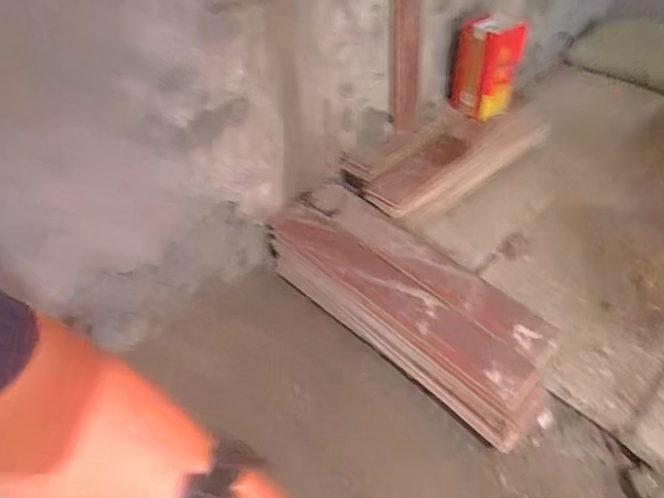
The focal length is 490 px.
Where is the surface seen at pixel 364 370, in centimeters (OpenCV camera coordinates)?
(8.6, 31.3, 124.2)

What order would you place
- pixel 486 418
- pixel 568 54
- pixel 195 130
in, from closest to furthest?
pixel 486 418 < pixel 195 130 < pixel 568 54

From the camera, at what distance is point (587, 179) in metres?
1.480

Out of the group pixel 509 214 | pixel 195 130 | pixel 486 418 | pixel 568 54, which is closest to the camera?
pixel 486 418

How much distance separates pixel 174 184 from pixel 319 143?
1.451 ft

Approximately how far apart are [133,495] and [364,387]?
940 mm

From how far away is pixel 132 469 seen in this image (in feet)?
0.979

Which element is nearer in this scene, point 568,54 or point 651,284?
point 651,284

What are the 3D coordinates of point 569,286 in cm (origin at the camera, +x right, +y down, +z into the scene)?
(64.8, 10.1, 128.4)

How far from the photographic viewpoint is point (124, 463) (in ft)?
0.979

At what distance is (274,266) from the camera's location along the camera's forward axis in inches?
55.29

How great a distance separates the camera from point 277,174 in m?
1.379

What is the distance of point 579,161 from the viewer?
1470 mm

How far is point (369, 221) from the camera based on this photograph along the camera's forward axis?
4.454 feet

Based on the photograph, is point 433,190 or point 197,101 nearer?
point 197,101

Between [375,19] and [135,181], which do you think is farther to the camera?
[375,19]

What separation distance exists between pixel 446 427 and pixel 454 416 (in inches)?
1.20

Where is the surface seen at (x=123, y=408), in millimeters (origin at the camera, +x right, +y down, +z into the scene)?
(-126, 97, 304)

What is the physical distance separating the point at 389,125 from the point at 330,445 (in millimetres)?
947

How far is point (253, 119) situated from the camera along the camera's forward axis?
49.74 inches

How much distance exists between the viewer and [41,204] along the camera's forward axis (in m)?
1.079

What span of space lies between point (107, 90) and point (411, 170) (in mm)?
814

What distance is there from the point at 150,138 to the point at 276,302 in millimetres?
555
